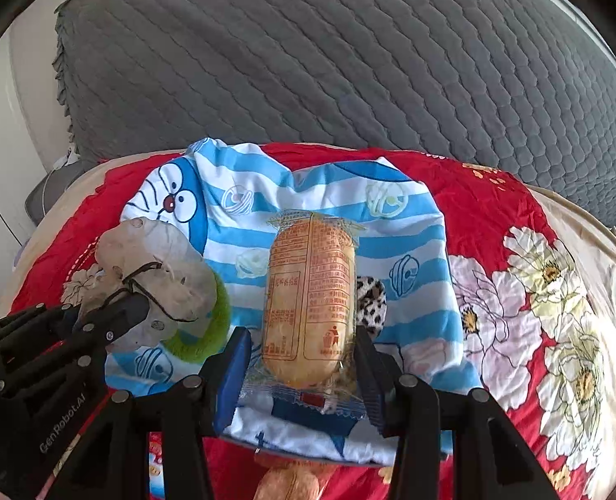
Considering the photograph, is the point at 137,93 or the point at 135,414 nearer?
the point at 135,414

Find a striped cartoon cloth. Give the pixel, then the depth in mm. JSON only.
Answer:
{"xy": [406, 244], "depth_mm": 222}

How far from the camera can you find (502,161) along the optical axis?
0.409 meters

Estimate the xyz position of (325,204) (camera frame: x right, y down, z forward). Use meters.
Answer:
(0.016, -0.042, 0.230)

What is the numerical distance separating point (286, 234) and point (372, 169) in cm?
12.1

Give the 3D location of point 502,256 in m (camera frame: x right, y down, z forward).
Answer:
(0.221, 0.003, 0.225)

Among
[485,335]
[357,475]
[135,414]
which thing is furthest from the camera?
[485,335]

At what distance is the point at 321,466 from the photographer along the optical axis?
0.395 ft

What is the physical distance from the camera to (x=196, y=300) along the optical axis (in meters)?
0.140

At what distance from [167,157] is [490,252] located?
51.6 cm

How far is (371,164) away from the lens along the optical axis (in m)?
0.208

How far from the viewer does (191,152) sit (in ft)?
0.779

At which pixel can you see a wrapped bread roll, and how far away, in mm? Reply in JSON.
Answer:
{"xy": [308, 293], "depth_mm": 105}

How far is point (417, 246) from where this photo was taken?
0.209 metres

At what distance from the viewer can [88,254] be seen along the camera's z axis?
243mm

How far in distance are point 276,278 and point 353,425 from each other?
0.387 feet

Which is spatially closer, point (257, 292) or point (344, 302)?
point (344, 302)

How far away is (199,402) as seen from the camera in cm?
6.5

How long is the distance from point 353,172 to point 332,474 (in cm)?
23.8
